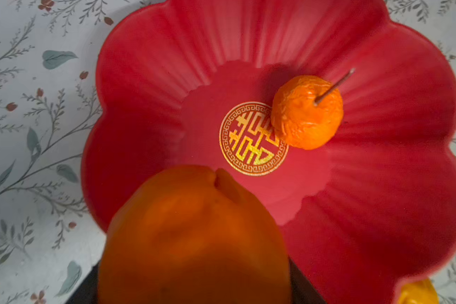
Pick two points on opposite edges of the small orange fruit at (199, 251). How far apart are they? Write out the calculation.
Real size ≈ 5.5 cm
Edge pixels: (104, 251), (286, 251)
Size in pixels = 286 − 104 = 182 px
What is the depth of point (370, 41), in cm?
17.5
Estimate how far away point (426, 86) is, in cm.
16.6
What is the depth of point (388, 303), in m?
0.14
